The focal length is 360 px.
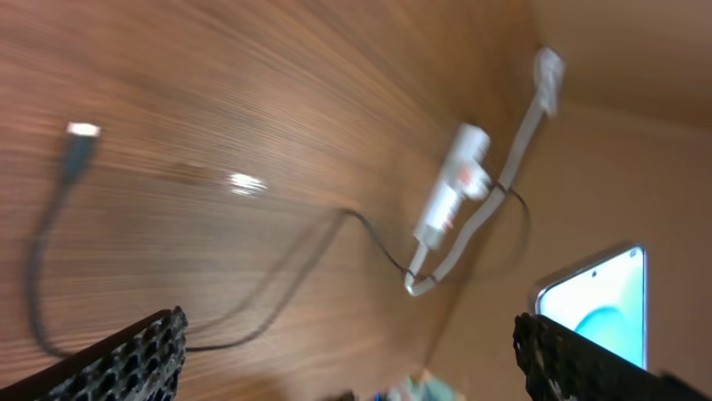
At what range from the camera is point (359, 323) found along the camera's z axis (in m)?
0.57

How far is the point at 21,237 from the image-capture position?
20.3 centimetres

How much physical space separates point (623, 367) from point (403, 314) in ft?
2.15

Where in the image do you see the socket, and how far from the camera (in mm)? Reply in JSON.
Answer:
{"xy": [451, 201], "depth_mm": 584}

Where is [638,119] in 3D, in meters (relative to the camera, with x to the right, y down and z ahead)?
(0.615, -0.178, 0.781)

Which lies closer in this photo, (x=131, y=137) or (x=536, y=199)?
(x=131, y=137)

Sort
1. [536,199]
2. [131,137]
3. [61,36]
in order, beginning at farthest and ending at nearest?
1. [536,199]
2. [131,137]
3. [61,36]

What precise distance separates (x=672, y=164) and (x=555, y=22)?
41.6cm

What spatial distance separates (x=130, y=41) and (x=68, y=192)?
0.10 m

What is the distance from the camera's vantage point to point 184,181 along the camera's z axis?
0.26 metres

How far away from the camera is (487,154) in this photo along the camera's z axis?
2.273 feet

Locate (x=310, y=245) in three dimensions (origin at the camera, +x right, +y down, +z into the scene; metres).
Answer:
(-0.051, 0.049, 0.402)

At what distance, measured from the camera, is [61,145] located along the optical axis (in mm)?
201

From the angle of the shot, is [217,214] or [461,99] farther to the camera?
[461,99]

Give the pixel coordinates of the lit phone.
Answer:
[595,300]

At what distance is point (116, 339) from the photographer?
2.88 inches

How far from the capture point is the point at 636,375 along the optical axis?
63mm

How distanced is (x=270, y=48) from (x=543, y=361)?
0.27 metres

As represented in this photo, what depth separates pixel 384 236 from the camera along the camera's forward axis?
0.52 metres
